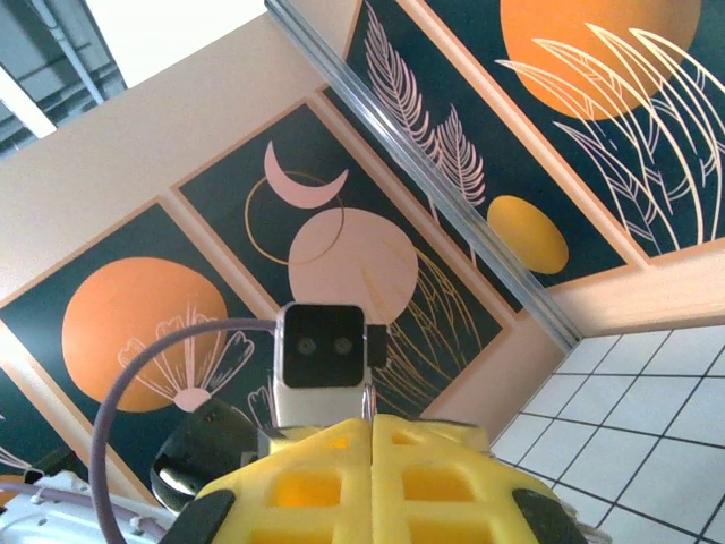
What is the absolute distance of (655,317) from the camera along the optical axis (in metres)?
0.715

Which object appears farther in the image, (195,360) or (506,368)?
(506,368)

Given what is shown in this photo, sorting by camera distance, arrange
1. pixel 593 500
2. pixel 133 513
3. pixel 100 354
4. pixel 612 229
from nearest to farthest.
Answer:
1. pixel 133 513
2. pixel 593 500
3. pixel 612 229
4. pixel 100 354

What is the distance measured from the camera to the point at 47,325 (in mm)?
725

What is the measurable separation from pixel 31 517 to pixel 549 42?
0.708m

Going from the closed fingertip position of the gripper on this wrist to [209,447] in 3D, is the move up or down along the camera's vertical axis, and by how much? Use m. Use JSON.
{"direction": "down", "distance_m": 0.063}

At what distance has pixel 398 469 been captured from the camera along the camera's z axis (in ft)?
0.225

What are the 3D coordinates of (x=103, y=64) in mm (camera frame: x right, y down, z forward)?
(-1544, -1270, 2646)

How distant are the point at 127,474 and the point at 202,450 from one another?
0.585 meters

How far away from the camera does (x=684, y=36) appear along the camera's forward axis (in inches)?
17.52

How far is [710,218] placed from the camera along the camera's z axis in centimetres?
54.2

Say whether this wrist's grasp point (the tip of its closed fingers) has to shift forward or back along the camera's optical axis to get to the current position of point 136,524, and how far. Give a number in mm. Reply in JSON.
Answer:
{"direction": "forward", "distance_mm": 220}

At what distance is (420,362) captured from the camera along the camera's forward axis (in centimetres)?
84.9

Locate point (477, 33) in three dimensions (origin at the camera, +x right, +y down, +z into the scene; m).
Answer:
(0.162, -0.342, 0.625)

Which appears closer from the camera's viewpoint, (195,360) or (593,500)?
(593,500)

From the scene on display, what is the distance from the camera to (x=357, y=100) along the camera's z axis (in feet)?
2.970

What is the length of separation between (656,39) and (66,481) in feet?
2.292

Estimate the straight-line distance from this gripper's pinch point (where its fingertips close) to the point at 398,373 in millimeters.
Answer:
759

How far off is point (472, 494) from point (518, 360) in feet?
2.901

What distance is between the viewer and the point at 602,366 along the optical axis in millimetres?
731

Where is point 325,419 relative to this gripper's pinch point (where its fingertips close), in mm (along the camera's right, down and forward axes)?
(-20, 34, 122)

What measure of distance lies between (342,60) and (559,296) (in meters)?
0.641

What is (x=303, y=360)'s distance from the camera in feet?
0.706

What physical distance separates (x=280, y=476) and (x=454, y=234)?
2.887 ft

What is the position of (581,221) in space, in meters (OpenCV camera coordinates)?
(0.349, -0.088, 0.707)

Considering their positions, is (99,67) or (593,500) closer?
(593,500)

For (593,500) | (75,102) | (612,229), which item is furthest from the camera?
(75,102)
